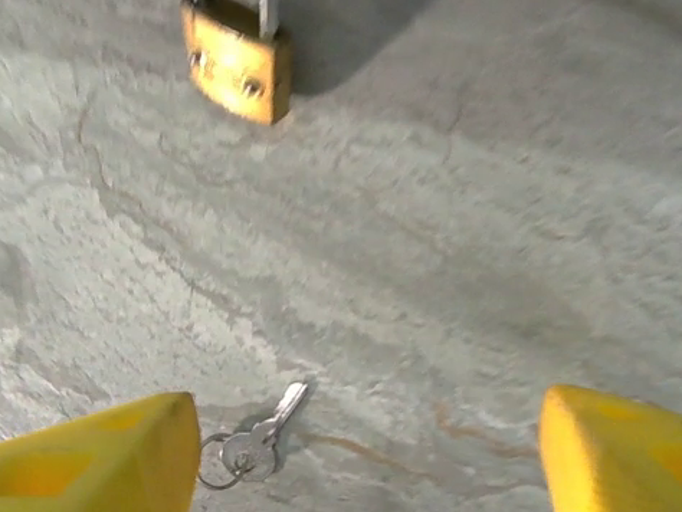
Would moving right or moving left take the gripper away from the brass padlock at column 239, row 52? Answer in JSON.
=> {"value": "right"}
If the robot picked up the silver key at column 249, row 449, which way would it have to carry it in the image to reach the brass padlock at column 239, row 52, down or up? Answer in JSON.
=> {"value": "up"}
